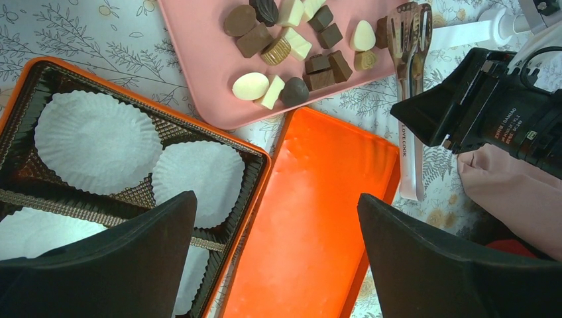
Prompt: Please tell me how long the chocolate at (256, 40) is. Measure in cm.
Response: Around 3.6 cm long.

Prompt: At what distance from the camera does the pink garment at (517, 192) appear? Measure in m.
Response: Estimated at 0.445 m.

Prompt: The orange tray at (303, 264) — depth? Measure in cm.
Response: Roughly 39.2 cm from the viewpoint.

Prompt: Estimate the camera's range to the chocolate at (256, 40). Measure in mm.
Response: 291 mm or so.

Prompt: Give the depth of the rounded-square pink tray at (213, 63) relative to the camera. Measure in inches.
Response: About 11.5 in from the camera.

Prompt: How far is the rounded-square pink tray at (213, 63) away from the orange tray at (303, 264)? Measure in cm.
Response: About 28.1 cm, straight-line.

